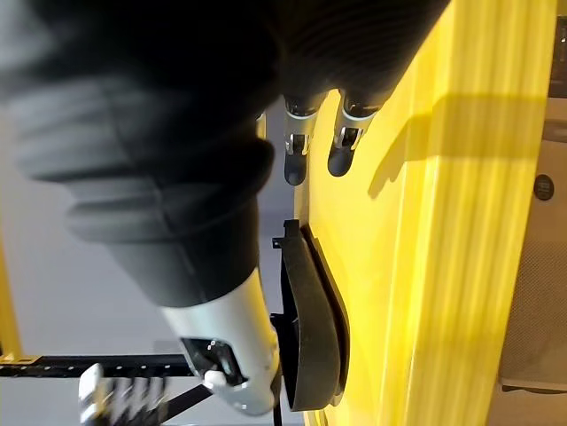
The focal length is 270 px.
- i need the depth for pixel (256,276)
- 0.091 metres
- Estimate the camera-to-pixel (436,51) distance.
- 0.114 metres
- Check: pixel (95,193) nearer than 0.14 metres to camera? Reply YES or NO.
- YES
